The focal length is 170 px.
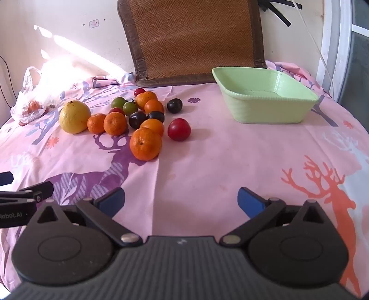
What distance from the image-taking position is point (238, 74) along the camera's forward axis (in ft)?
1.104

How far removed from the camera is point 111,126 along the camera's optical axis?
239 millimetres

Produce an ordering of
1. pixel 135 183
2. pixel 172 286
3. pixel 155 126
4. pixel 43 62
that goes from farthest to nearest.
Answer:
pixel 43 62 → pixel 155 126 → pixel 135 183 → pixel 172 286

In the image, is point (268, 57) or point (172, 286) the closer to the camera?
point (172, 286)

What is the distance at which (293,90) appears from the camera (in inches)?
11.10

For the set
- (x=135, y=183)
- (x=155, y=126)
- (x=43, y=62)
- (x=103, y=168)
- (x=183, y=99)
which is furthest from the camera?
(x=43, y=62)

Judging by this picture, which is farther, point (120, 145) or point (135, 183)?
point (120, 145)

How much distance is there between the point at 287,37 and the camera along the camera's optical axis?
0.381 metres

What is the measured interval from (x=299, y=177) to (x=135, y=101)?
28.6cm

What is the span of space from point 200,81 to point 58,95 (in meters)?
0.435

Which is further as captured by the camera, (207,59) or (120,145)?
(207,59)

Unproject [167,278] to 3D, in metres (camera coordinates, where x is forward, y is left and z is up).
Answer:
(0.038, 0.004, -0.037)

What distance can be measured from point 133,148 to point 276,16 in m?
0.546

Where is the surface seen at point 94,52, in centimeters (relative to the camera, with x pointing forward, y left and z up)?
(44.6, 28.2, 31.0)

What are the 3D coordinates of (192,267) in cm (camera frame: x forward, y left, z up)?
(4.3, -0.4, -3.6)

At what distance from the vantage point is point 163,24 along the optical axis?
386mm

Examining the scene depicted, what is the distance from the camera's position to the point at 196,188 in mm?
176

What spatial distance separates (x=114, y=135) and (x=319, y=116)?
383mm

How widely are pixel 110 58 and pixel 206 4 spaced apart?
33.2 cm

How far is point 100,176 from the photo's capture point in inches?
7.69

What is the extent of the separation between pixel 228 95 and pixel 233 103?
0.015 metres

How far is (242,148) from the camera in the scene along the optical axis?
0.698 feet

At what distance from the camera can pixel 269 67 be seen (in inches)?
16.87
